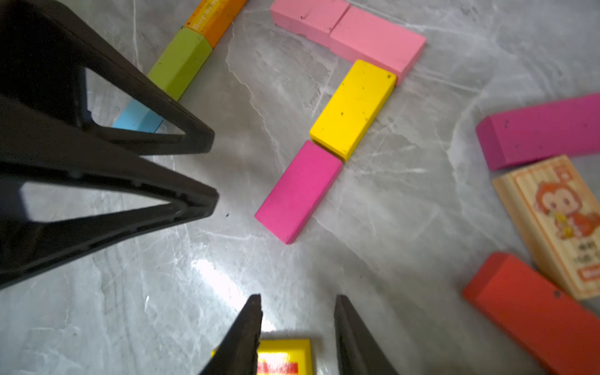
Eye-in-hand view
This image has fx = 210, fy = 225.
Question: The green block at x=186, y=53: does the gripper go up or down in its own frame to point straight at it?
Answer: In the tool frame, the vertical direction toward the green block at x=186, y=53 is up.

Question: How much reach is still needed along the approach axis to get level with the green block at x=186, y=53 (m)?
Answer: That'd be 0.149 metres.

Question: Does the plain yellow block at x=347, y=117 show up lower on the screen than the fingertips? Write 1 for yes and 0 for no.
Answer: 0.

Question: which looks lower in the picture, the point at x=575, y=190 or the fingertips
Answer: In the picture, the fingertips appear lower than the point at x=575, y=190.

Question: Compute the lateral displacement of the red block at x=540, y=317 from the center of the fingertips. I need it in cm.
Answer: 11.1 centimetres to the right.

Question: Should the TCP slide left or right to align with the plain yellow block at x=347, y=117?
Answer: From what I can see, right.

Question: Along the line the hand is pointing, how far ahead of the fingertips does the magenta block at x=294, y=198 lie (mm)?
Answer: About 54 millimetres, forward only.

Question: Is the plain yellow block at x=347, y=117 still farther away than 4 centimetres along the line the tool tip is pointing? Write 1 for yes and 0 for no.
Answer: 1

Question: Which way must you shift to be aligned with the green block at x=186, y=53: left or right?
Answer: From what I can see, left.

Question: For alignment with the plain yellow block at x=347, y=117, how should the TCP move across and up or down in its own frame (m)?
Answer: Move 0.031 metres to the right and 0.064 metres up.

